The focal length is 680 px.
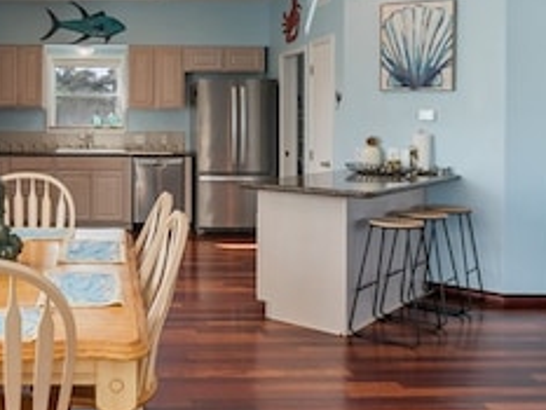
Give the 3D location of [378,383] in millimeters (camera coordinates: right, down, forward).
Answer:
(461, 840, 3691)

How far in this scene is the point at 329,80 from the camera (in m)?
6.14

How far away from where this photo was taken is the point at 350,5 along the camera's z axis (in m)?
5.62

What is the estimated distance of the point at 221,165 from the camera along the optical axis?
7481 mm

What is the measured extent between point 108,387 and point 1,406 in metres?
0.51

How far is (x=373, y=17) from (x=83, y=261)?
374cm

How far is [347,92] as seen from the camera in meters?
5.75

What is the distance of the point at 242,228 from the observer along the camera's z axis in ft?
25.0

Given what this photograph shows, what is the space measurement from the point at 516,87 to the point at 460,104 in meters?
0.36

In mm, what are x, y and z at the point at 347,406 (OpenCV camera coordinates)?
(289, 876, 3366)

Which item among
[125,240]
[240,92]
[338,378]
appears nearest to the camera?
[125,240]

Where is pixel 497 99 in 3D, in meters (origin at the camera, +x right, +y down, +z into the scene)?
(1.49, -0.76, 5.17)

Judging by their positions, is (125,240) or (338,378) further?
(338,378)

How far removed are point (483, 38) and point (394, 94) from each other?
730 mm

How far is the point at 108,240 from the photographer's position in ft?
9.65

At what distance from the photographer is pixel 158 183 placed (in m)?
7.49

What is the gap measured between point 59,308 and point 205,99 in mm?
5990

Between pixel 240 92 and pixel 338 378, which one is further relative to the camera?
pixel 240 92

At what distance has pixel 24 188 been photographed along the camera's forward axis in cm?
688

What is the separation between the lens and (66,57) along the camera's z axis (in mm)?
7491

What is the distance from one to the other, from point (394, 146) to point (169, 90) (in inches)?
118

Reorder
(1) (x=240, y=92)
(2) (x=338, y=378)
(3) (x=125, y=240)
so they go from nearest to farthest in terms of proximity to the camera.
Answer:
(3) (x=125, y=240) → (2) (x=338, y=378) → (1) (x=240, y=92)
